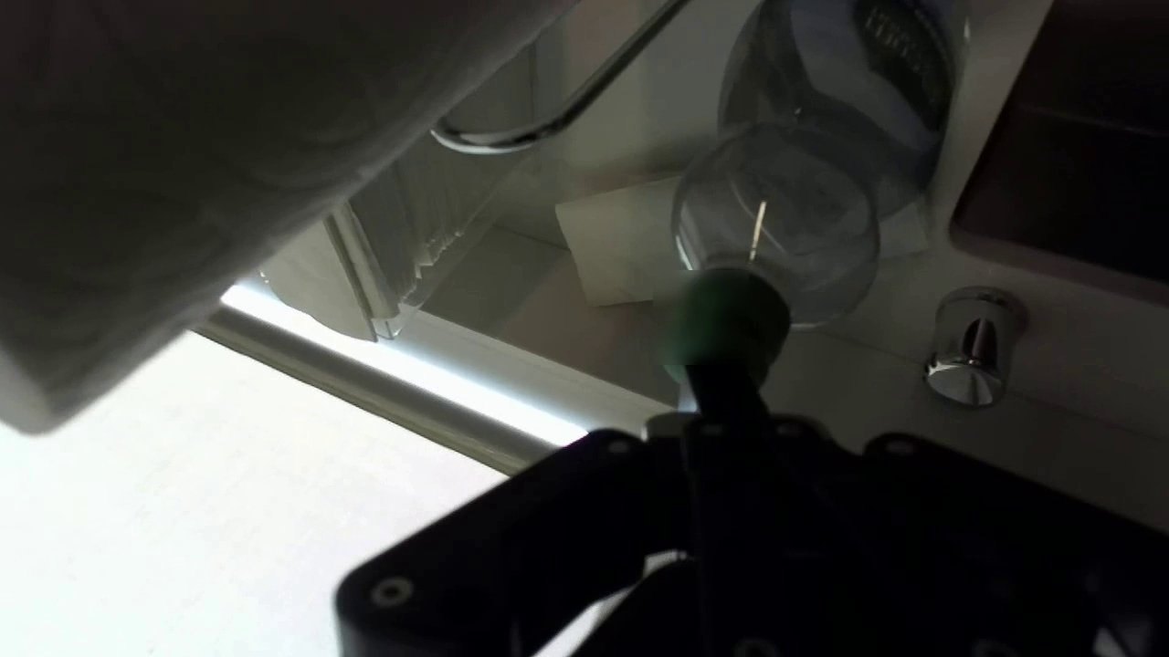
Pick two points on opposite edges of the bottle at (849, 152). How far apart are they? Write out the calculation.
Actual span ≈ 8.2 cm
Edges: (720, 102), (927, 183)
Apparent span = √((927 − 720)² + (183 − 102)²) = 222 px
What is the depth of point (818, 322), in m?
0.20
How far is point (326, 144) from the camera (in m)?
0.09
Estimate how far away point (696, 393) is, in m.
0.15
